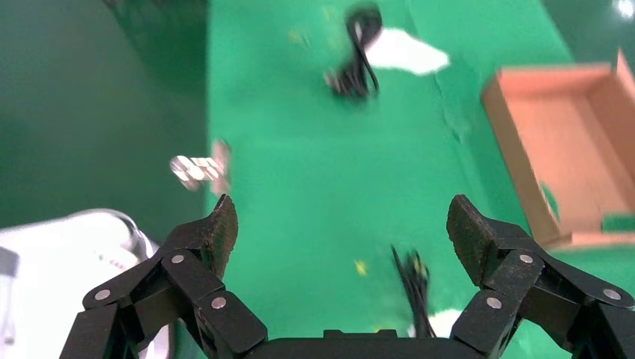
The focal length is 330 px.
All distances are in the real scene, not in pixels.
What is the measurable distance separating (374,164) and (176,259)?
0.349 meters

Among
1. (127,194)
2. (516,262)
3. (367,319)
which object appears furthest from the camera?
(127,194)

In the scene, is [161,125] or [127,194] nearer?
[127,194]

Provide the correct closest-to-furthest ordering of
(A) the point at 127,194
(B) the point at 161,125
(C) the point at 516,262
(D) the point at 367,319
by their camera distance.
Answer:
(C) the point at 516,262 < (D) the point at 367,319 < (A) the point at 127,194 < (B) the point at 161,125

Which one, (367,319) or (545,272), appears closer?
(545,272)

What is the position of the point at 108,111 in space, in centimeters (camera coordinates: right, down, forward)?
(-28.4, -9.6, 43.6)

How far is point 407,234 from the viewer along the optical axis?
15.21 inches

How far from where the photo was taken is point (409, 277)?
1.189 ft

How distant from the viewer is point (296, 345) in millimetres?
69

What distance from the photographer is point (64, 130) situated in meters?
0.421

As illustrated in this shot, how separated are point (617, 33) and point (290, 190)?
658 millimetres

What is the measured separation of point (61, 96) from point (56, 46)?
3.88 inches

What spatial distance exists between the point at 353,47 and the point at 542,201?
341 mm

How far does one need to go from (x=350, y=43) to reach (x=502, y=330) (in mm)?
517

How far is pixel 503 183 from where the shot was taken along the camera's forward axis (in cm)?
42.5

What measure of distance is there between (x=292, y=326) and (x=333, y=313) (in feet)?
0.146

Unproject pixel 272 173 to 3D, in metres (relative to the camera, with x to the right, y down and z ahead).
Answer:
(-0.059, -0.012, 0.410)

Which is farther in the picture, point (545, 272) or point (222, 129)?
point (222, 129)

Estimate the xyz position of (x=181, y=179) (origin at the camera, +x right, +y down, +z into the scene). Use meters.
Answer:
(-0.165, -0.004, 0.391)

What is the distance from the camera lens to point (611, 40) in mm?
571

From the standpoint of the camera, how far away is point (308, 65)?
0.494 metres

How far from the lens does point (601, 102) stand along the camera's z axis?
0.477 meters

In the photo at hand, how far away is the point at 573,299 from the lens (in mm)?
89
